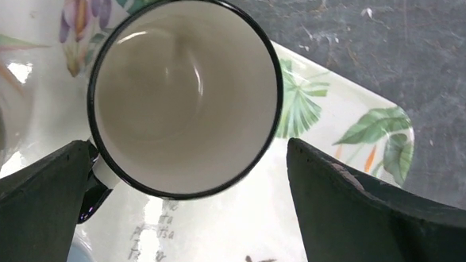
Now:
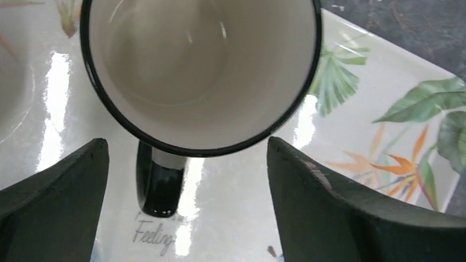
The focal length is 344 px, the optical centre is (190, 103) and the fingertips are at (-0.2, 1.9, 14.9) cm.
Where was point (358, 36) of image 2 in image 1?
[320, 73]
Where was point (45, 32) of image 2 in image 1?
[51, 72]
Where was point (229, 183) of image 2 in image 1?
[212, 202]
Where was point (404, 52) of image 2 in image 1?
[356, 86]
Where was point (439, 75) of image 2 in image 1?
[384, 104]
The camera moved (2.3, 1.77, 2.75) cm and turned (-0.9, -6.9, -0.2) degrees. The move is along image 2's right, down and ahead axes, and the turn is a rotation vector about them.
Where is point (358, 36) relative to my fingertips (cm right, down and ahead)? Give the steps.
In image 1: (320, 73)
Lens distortion: small
Corrected for the turn = (320, 73) rotated by (0.9, 6.9, 0.2) degrees = (370, 66)
Disparity in y = 66 - 36 = 30 px
Pixels from centre = 66 - 103 = -37 px
Depth = (focal length * move down - pixels from centre * move ahead) / disparity = (344 * 1.77 - (-37) * 2.75) / 30 = (608.88 - (-101.75)) / 30 = 710.63 / 30 = 23.7 cm
Right of the camera: about 11.7 cm
Down from the camera: about -4.7 cm
From the fingertips = (right, down, depth) - fingertips = (11.7, -4.7, 23.7) - (-0.2, 1.9, 14.9) = (11.9, -6.6, 8.8) cm
If I closed now, would that point be between the fingertips? no
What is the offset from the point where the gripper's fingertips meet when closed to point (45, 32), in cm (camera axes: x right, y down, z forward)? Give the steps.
In image 1: (51, 72)
Lens distortion: small
Corrected for the turn = (51, 72) rotated by (0.9, 6.9, 0.2) degrees = (97, 67)
Disparity in x = 97 - 45 = 52 px
Pixels from centre = 97 - 190 = -93 px
Depth = (focal length * move right - pixels from centre * move ahead) / disparity = (344 * 2.3 - (-93) * 2.75) / 52 = (791.2 - (-255.75)) / 52 = 1046.95 / 52 = 20.1 cm
Right of the camera = (x - centre x) * depth / focal length = (45 - 190) * 20.1 / 344 = -8.5 cm
Down from the camera = (y - centre y) * depth / focal length = (32 - 103) * 20.1 / 344 = -4.1 cm
From the fingertips = (right, down, depth) - fingertips = (-8.5, -4.1, 20.1) - (-0.2, 1.9, 14.9) = (-8.3, -6.0, 5.2) cm
If I closed now, would that point be between the fingertips? no
